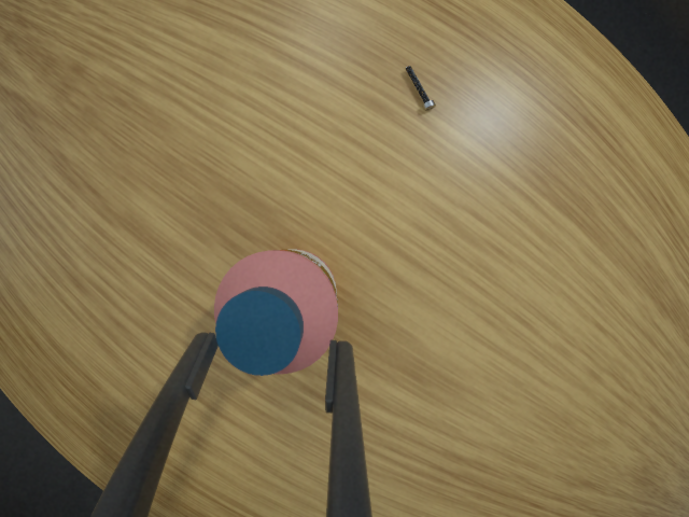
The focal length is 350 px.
Question: Depth ordering question: the bolt at (420, 89) in front of the point at (42, 476) relative to the camera? (yes/no)
Answer: Yes.

Question: Next: the bottle at (271, 316) or the point at (92, 219), which is closer to the camera?
Answer: The bottle at (271, 316).

Question: Find the distance between the point at (265, 392) and the camera. A rough figure will do. Say it as you would aloud.
Answer: Two hundred thirty millimetres.

Question: Tell me which of the point at (273, 333) and the point at (417, 38) sits nearer to the lens.
Answer: The point at (273, 333).

Question: Along the viewing direction, how far away is the point at (143, 117)? A rough figure will do. Say it as you would aloud.
Answer: Two hundred twenty millimetres.

